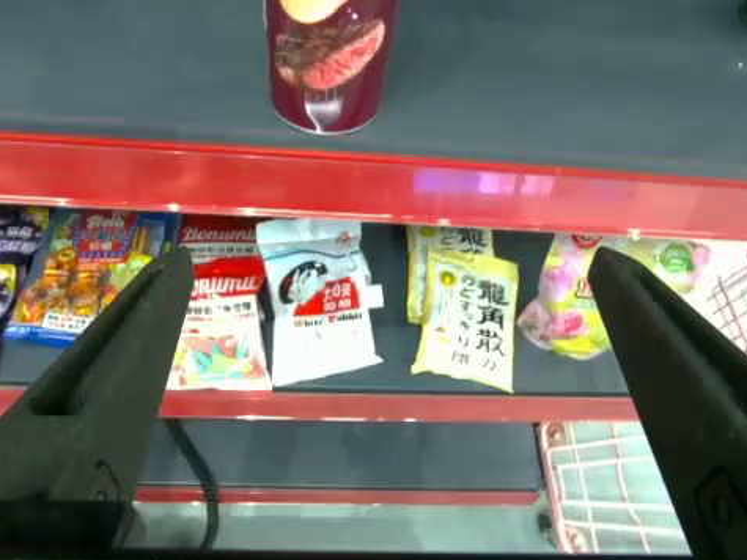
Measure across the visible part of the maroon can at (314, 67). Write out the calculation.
Physical span ≈ 6.1 cm
Endpoints: (269, 67), (386, 67)
Span in pixels = 386 − 269 = 117 px
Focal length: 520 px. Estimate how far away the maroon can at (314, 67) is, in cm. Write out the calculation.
Distance from the camera = focal length × physical span ÷ span in pixels = 520 × 6.1 ÷ 117 = 27.1 cm
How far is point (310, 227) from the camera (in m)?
0.699
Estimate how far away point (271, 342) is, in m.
0.664
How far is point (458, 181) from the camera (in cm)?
30.0
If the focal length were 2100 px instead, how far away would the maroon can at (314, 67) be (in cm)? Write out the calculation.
Distance from the camera = focal length × physical span ÷ span in pixels = 2100 × 6.1 ÷ 117 = 109.5 cm
